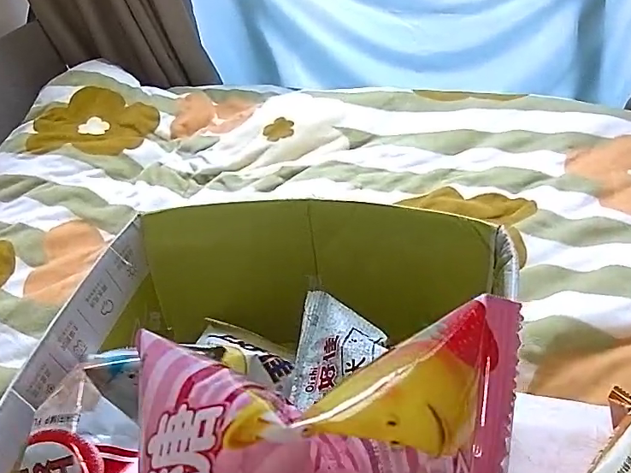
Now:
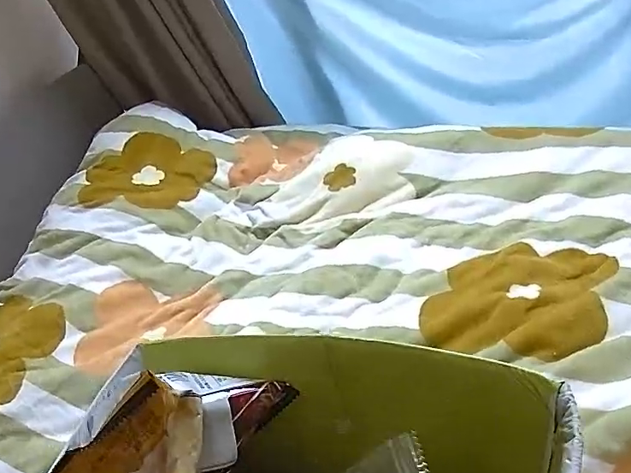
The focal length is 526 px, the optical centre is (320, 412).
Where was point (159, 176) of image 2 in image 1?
[104, 127]
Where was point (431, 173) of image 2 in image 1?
[364, 127]
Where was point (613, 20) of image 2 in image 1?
[544, 0]
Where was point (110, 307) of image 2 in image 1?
[58, 244]
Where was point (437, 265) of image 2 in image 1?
hidden
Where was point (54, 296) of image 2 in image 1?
[3, 234]
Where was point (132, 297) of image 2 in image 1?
[78, 235]
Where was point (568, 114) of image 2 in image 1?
[495, 82]
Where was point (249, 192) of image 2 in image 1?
[190, 142]
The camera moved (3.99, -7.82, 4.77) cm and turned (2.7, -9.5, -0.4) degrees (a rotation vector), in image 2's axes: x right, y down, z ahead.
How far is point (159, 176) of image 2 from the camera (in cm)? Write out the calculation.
In image 1: (104, 127)
Lens distortion: too large to triangulate
Depth ≈ 99.0 cm
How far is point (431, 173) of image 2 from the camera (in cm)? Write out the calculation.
In image 1: (364, 127)
Lens distortion: too large to triangulate
Depth ≈ 87.4 cm
